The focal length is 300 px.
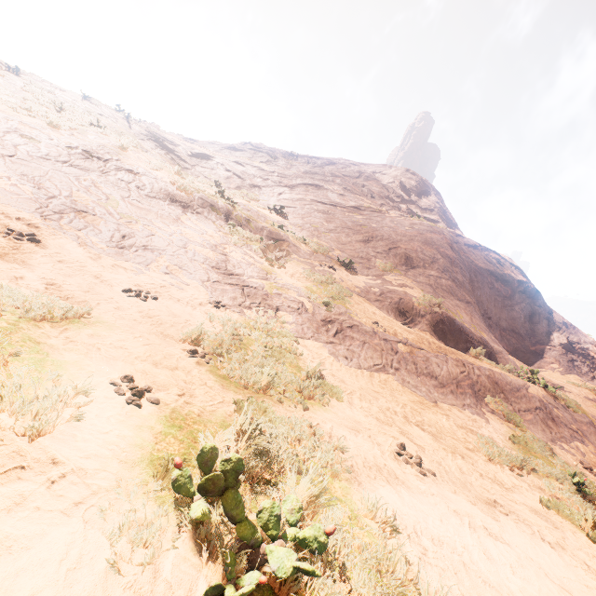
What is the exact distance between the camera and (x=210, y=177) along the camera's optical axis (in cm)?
2131

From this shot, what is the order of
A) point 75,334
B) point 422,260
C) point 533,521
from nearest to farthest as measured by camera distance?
point 75,334
point 533,521
point 422,260

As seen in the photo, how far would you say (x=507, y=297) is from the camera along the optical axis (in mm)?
20047

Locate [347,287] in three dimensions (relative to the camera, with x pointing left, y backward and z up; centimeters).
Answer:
(-192, -1148, 41)

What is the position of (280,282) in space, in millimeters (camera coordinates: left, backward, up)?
(544, -9406, 485)

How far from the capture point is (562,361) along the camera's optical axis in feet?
58.6

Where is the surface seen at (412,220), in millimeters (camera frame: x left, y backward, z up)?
(-8338, -21781, 5684)

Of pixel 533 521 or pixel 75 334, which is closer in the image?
pixel 75 334

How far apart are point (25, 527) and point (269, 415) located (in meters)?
2.29

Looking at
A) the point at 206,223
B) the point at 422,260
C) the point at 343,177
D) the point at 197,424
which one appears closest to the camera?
the point at 197,424

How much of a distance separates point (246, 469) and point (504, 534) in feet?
10.7

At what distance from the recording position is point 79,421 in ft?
7.55

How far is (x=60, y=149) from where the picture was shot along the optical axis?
389 inches

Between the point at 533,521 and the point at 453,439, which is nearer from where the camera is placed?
the point at 533,521

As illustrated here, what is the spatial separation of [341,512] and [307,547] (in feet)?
2.24

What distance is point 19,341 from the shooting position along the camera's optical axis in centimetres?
306

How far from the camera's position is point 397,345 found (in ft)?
27.9

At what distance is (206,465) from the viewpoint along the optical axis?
83.3 inches

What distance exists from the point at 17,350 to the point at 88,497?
1847mm

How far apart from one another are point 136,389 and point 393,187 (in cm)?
3501

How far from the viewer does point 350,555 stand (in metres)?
2.11

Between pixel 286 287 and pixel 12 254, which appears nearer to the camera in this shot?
pixel 12 254

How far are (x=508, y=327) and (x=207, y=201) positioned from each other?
19.5 meters
